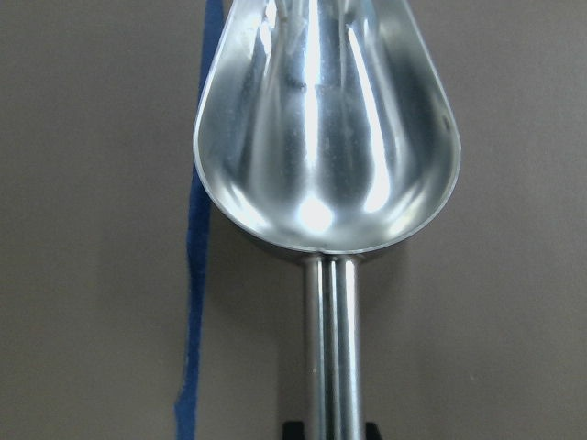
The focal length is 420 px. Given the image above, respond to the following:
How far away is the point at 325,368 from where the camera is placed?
0.458ft

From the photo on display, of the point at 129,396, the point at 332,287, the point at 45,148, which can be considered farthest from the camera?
the point at 45,148

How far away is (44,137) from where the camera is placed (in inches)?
7.75

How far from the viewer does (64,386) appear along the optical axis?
0.17 metres

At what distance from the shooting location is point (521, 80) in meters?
0.22

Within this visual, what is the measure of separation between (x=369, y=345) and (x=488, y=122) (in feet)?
0.41

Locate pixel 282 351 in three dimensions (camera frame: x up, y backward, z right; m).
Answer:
(-0.057, -0.183, -0.005)

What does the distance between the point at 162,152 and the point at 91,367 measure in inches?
3.87

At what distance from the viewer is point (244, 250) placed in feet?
0.63

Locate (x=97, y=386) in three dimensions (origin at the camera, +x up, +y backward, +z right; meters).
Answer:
(-0.070, -0.176, -0.082)

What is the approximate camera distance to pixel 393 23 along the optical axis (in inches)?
8.12

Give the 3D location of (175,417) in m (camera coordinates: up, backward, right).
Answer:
(-0.082, -0.175, -0.049)

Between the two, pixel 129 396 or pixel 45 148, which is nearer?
pixel 129 396

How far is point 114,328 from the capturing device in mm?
181

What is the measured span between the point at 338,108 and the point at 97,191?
116 millimetres

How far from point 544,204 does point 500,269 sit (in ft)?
0.13

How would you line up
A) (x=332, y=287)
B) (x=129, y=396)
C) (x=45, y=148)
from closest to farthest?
(x=332, y=287), (x=129, y=396), (x=45, y=148)

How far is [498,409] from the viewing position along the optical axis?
0.600 ft

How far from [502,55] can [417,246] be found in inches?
4.45

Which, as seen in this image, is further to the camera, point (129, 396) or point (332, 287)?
point (129, 396)

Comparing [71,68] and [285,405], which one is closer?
[285,405]

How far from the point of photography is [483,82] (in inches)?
8.51
